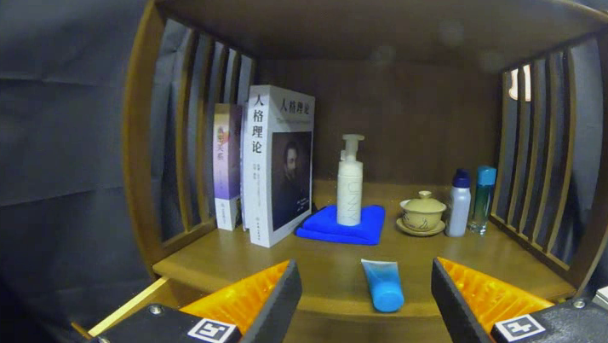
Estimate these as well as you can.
**Can you tell how far the wooden cabinet at 144,169 is from the camera? A rough figure will do. Tell me briefly.**
About 12 inches.

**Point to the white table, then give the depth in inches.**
I can't tell, because I don't see any white table.

**Does the white pump bottle or pixel 444,14 sit farther from the camera? Tell me briefly.**
The white pump bottle is deeper.

**What depth does the camera see pixel 325,305 at? A rough figure will do. Tell me briefly.**
The depth is 11 inches.

**Can the camera see the wooden countertop right now?**
Yep

**How far is pixel 195,256 from where the picture was taken? A rough figure will do. Tell me briefly.**
14 inches.

